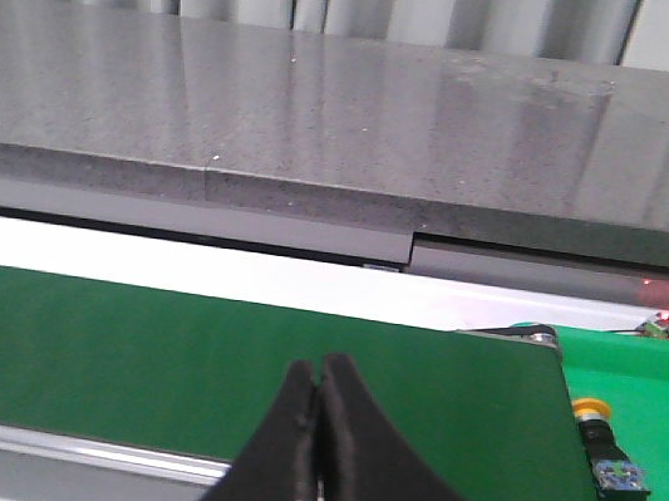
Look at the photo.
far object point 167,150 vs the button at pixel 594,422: point 167,150
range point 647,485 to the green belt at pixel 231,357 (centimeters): 28
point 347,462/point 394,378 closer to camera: point 347,462
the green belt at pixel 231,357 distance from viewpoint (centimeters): 43
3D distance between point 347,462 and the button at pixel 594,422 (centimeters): 41
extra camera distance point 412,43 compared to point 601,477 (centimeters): 60
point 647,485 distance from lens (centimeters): 40
